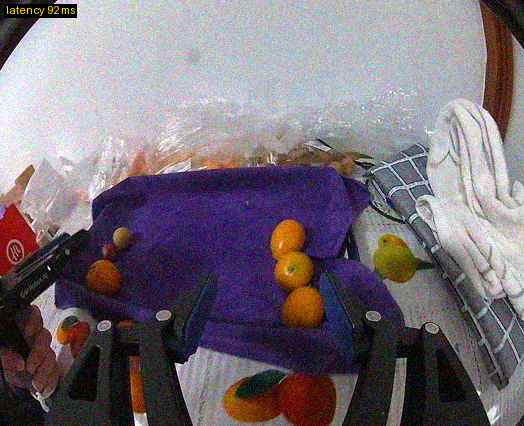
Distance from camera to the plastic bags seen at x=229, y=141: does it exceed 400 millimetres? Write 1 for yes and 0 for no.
0
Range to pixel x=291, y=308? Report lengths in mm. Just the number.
139
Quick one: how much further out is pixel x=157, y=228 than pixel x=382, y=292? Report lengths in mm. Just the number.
134
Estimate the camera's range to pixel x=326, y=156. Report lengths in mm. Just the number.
289
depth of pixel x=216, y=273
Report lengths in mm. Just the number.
197
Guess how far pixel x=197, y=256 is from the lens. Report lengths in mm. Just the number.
215
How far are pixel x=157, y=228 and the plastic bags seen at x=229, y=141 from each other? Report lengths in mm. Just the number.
165
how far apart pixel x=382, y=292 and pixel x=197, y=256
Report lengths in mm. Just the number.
177
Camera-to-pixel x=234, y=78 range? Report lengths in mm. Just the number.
310
